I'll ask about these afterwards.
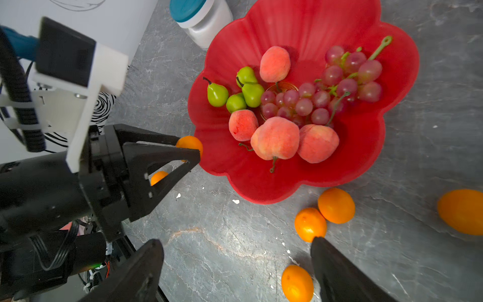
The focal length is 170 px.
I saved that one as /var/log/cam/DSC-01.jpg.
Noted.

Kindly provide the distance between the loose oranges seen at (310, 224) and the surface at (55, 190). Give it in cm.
21.8
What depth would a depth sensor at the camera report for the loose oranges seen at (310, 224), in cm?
17.2
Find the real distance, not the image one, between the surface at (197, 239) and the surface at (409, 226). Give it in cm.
25.6
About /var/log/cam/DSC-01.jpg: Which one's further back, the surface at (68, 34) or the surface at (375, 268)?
surface at (375, 268)
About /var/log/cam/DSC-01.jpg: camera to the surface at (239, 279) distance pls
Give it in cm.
22.4
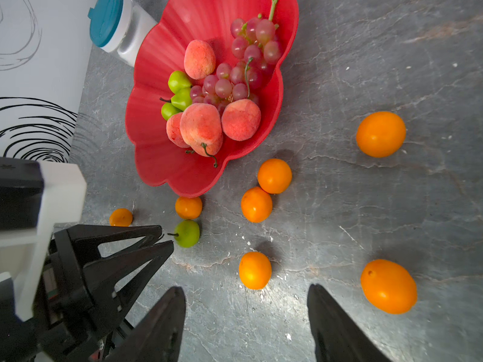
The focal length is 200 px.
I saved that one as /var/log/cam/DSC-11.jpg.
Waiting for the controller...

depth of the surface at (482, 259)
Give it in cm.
13.1
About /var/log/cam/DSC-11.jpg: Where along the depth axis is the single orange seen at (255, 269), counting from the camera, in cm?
18.6
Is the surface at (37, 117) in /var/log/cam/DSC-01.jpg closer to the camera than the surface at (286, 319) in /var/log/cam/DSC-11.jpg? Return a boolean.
True
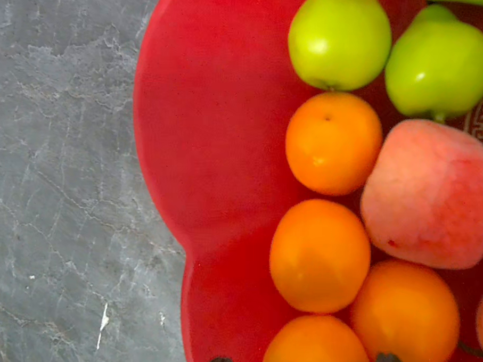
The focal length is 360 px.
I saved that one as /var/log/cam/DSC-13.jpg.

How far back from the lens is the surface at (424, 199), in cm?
8.7
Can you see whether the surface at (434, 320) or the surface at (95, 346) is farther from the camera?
surface at (95, 346)
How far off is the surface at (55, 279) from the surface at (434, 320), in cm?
20.8
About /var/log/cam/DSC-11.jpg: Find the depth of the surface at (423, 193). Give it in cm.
15.0
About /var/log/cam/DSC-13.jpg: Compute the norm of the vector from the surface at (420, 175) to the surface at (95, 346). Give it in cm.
19.6
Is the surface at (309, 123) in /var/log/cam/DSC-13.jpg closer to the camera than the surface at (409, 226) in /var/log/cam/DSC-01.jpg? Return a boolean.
True
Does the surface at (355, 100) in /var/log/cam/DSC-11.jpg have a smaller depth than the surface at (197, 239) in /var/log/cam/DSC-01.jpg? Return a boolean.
True
